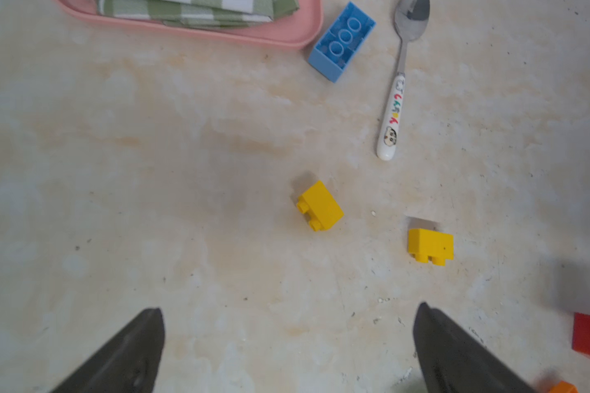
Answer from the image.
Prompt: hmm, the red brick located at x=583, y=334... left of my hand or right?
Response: The side of the gripper that the red brick located at x=583, y=334 is on is the right.

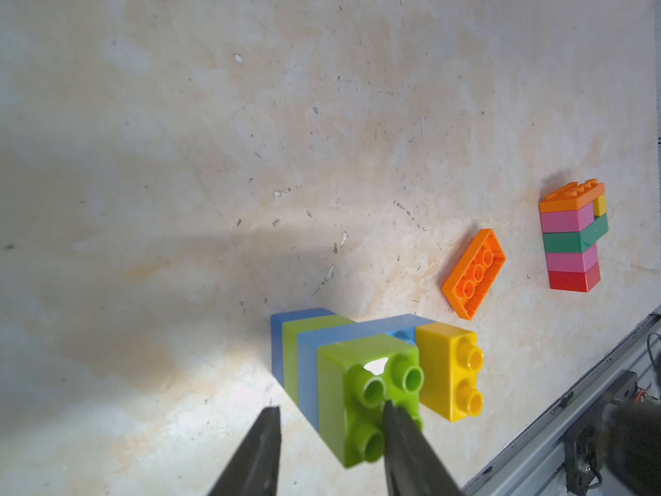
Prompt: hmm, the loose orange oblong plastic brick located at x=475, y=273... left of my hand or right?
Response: The side of the gripper that the loose orange oblong plastic brick located at x=475, y=273 is on is the right.

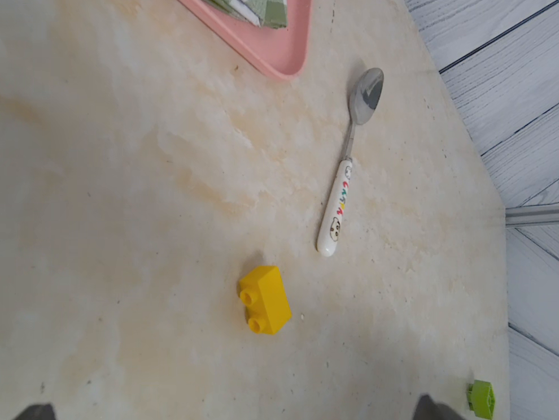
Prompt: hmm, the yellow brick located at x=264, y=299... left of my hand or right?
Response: The side of the gripper that the yellow brick located at x=264, y=299 is on is the right.

